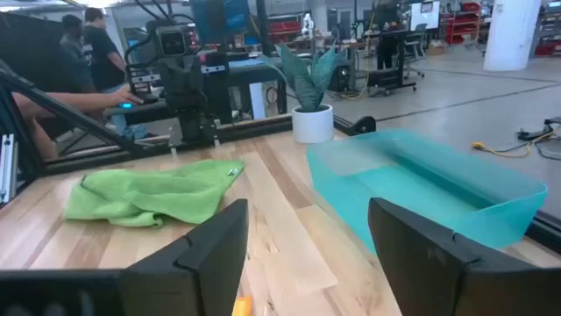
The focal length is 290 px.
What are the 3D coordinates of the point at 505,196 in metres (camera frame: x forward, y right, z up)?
(0.338, 0.269, -0.043)

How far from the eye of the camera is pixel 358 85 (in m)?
5.02

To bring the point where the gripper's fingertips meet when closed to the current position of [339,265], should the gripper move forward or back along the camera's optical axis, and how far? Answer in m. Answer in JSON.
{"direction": "forward", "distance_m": 0.208}

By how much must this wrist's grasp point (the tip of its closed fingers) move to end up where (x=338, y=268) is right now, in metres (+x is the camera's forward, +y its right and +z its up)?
(0.204, 0.053, -0.100)

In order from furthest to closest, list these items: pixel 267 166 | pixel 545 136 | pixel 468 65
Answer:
pixel 468 65 → pixel 545 136 → pixel 267 166

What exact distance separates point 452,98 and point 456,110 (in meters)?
0.62

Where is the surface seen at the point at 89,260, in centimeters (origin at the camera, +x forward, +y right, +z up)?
(36.6, -24.9, -13.0)

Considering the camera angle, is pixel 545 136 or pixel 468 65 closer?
pixel 545 136

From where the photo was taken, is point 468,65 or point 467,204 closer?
point 467,204

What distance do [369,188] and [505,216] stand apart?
0.20 metres

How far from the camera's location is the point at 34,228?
0.45m

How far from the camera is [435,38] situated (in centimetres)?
575.5

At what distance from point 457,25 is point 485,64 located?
0.95m

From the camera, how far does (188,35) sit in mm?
551

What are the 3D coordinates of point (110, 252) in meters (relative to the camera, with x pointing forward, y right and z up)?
(0.377, -0.229, -0.123)

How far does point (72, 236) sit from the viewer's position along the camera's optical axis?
42.0cm

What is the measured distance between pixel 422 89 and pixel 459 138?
2.25 meters

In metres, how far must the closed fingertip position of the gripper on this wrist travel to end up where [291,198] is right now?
0.35

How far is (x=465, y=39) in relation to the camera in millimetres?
5686

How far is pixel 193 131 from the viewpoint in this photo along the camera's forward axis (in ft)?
2.37

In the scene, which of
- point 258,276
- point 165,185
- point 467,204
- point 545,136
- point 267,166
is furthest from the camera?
point 545,136

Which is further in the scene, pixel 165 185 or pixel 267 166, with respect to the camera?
pixel 267 166

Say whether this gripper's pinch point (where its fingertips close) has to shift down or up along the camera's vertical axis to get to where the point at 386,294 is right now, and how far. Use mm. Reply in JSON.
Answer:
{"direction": "down", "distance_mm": 112}

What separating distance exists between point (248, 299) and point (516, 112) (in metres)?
4.31

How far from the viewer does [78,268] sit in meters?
0.35

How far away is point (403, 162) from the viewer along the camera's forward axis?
0.51m

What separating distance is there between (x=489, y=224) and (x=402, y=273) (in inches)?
10.41
